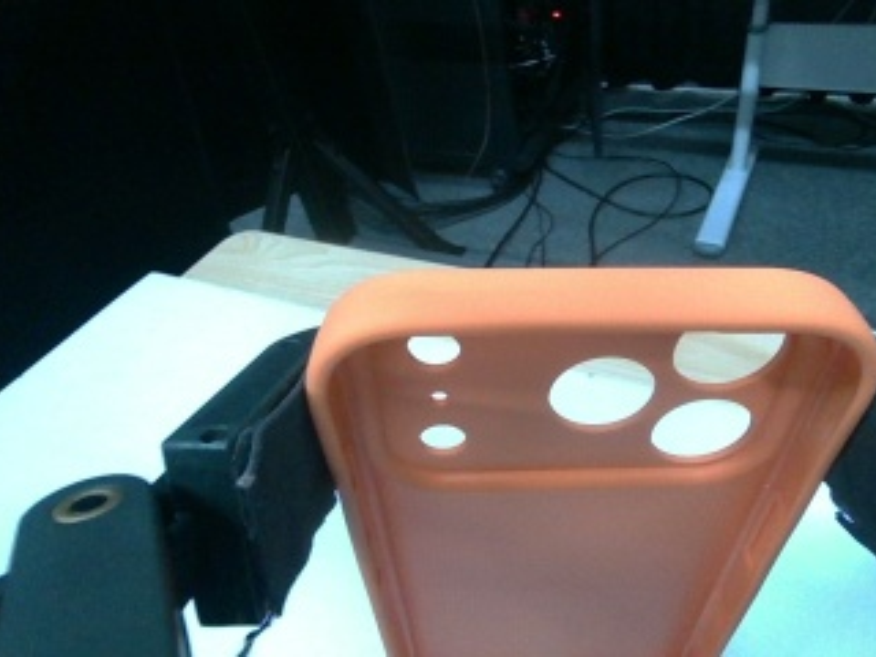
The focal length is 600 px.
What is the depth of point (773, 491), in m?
0.091
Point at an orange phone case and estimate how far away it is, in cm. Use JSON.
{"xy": [559, 537], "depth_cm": 9.7}
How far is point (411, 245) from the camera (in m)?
1.569
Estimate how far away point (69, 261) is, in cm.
105.5
